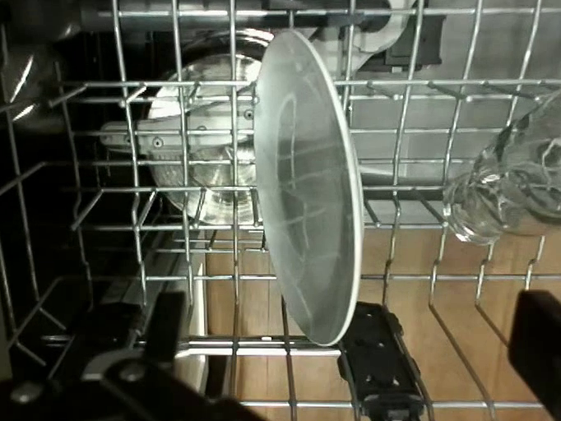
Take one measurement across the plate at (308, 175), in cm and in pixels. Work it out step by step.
True size ≈ 18.6 cm
Edge pixels: (285, 31), (333, 342)
Apparent size = sqrt((333 - 285)^2 + (342 - 31)^2) = 315 px
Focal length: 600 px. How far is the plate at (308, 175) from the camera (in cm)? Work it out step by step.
Distance = focal length * true size / apparent size = 600 * 18.6 / 315 = 35.4 cm
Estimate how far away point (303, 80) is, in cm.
34.9
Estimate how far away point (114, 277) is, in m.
0.523
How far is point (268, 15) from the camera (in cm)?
42.2
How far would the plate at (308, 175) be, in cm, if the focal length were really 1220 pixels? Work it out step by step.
Distance = focal length * true size / apparent size = 1220 * 18.6 / 315 = 72.0 cm
